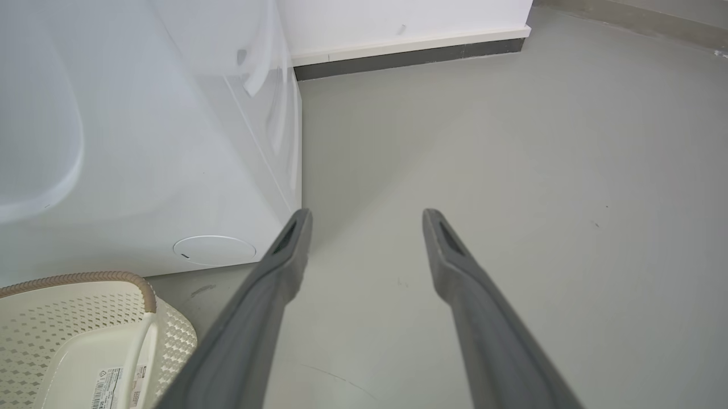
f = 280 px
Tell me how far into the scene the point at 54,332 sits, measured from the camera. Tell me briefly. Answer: Somewhere near 40.7 cm.
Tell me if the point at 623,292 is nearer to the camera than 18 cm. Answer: no
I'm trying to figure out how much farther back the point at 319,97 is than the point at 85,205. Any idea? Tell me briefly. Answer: Just about 50.0 cm.
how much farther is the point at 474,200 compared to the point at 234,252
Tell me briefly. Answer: Just about 11.6 cm.
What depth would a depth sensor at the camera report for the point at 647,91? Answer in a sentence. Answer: The point at 647,91 sits about 69.3 cm away.
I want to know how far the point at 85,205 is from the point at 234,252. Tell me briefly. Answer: Close to 19.0 cm.
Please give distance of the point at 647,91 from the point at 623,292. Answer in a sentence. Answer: My estimate is 61.2 cm.
